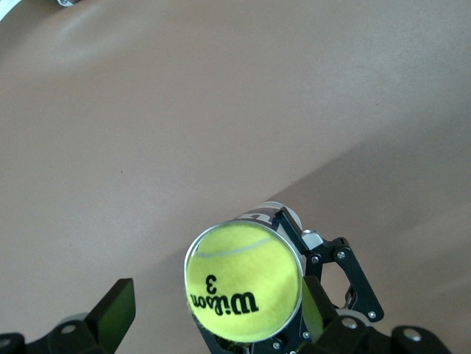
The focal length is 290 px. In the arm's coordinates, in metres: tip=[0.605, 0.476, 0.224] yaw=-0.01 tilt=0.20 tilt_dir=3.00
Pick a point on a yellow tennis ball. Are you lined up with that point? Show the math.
Yellow tennis ball: at (243, 289)
Spot straight below the gripper: (219, 279)
Error right in the image ≈ 0.014 m
Error up in the image ≈ -0.005 m
Image right, in the arm's axes = (cos(yaw), sin(yaw)) = (cos(-0.01), sin(-0.01)) = (1.000, -0.010)
Image up, in the arm's axes = (-sin(yaw), cos(yaw)) = (0.010, 1.000)
Move = error right · image right + error up · image up = 0.014 · (1.000, -0.010) + (-0.005) · (0.010, 1.000) = (0.014, -0.005) m
Target = tip + move = (0.605, 0.476) + (0.014, -0.005) = (0.619, 0.471) m
Length of the move = √(0.014² + (-0.005)²) = 0.015 m
Lined up (within 0.02 m)? 0.015 < 0.02, so yes
